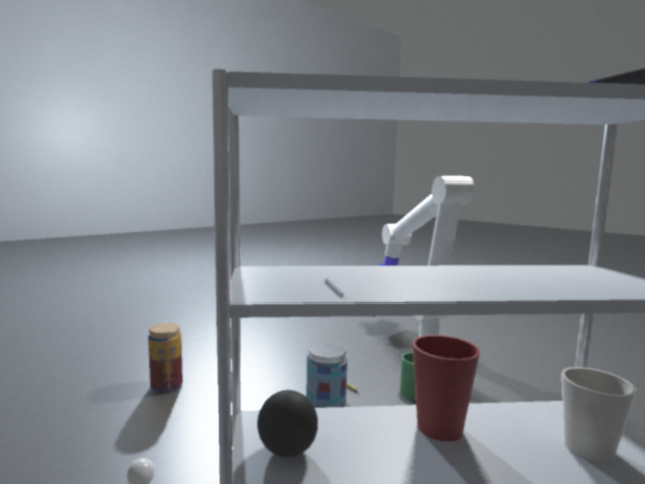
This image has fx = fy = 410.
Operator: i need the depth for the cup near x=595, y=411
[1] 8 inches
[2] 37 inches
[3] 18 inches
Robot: 3
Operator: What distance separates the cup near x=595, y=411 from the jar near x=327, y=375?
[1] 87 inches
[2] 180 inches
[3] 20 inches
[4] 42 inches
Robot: 3
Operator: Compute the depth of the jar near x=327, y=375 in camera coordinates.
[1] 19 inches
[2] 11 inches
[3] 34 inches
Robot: 3
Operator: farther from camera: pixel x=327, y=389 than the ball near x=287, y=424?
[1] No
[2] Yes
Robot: 2
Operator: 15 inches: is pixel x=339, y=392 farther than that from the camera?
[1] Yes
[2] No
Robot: 1
